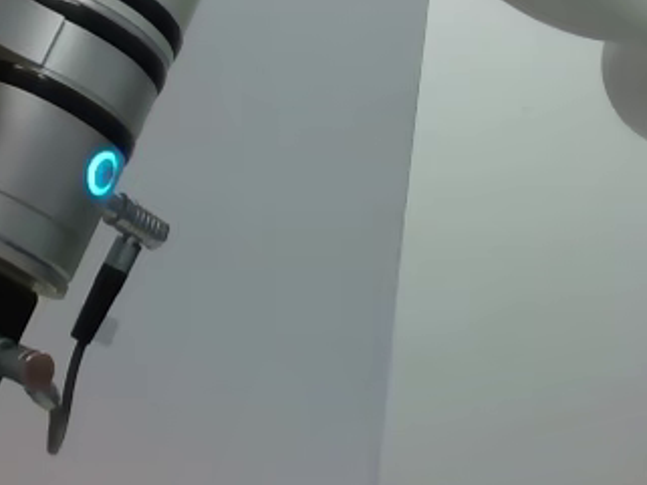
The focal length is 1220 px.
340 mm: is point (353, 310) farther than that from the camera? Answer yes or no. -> Yes
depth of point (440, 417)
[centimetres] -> Somewhere near 270 cm.
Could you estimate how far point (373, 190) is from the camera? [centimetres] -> Point (373, 190) sits about 84 cm away.
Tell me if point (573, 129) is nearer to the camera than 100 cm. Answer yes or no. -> No
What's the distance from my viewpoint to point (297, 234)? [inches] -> Its depth is about 33 in.
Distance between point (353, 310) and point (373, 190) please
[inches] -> Best guess: 3 in.
